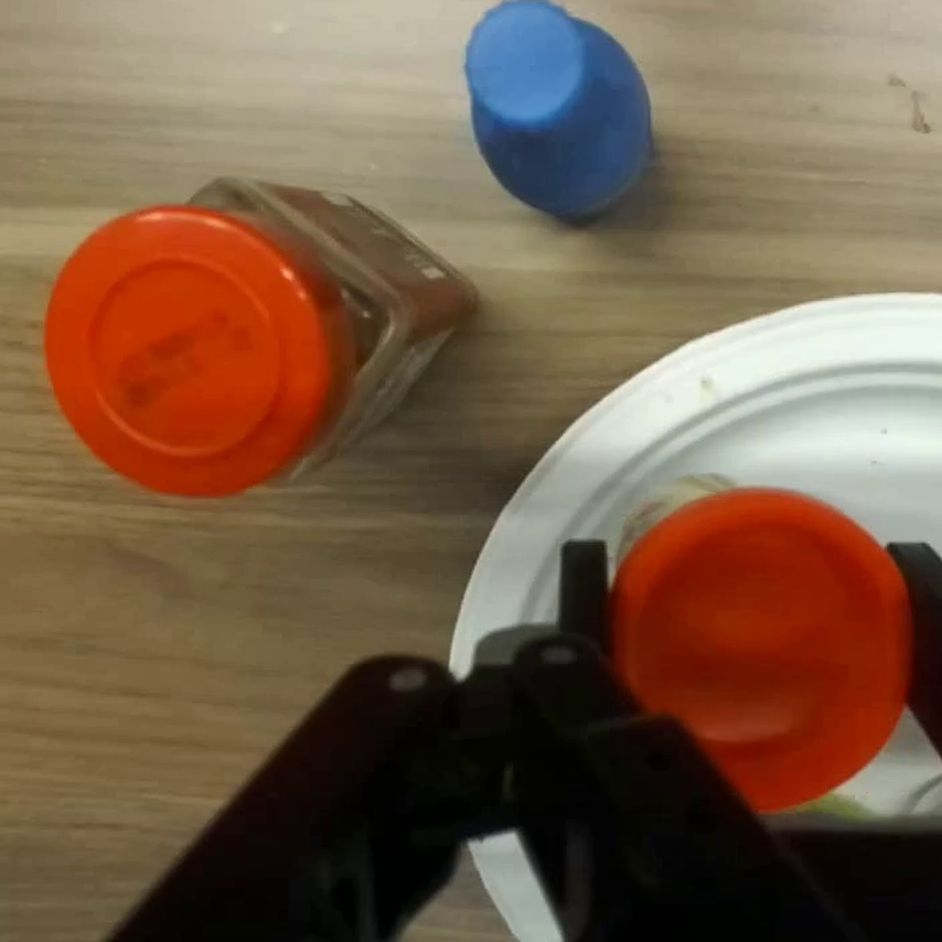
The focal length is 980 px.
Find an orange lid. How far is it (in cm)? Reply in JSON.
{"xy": [759, 585], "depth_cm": 15.8}
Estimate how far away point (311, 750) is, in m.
0.10
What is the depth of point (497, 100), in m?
0.13
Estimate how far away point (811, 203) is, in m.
0.24
